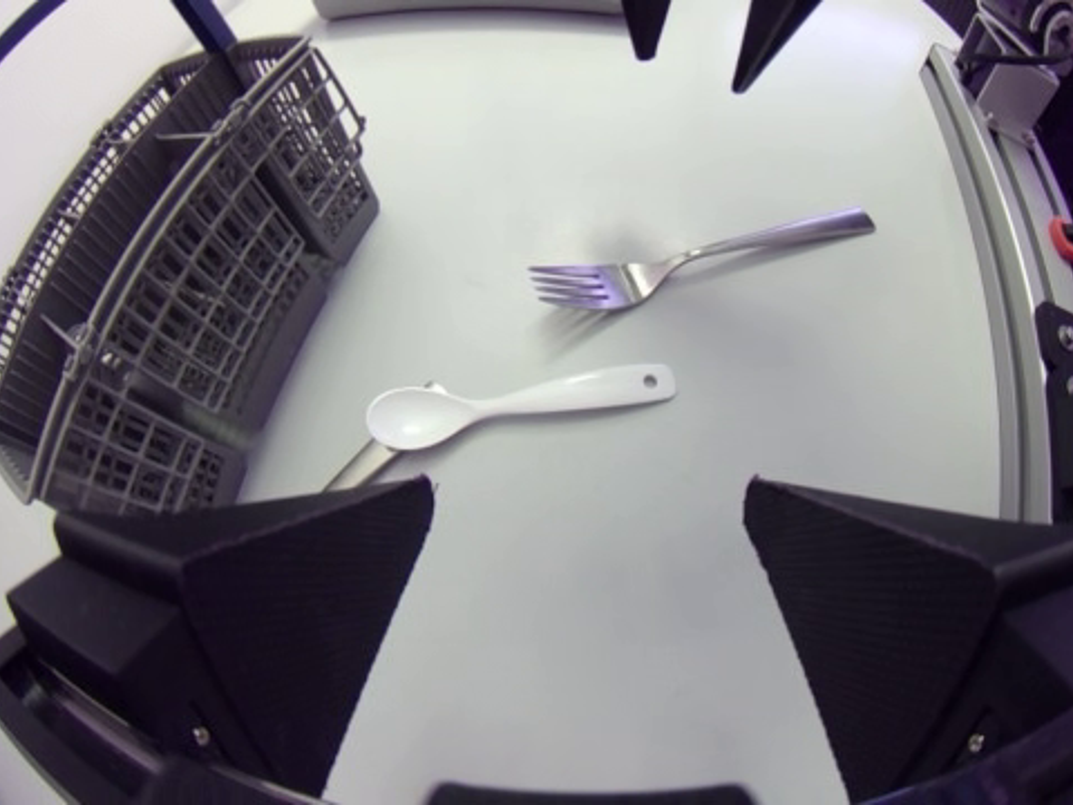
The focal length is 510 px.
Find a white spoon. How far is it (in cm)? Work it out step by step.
Pixel: (419, 417)
Opposite edges: (367, 422), (674, 391)
Apparent span = sqrt((674 - 367)^2 + (422 - 391)^2) = 309 px
Real span: about 13.1 cm
Distance from the camera = focal length * real span / apparent span = 510 * 13.1 / 309 = 21.6 cm
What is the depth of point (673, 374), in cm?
22.0
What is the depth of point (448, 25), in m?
0.354
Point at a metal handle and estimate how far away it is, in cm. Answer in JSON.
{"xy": [846, 222], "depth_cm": 25.3}
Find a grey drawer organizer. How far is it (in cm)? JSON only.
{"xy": [211, 213], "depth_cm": 14.8}
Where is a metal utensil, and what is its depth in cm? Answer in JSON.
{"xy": [613, 287], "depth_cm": 23.4}
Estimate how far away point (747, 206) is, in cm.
25.9
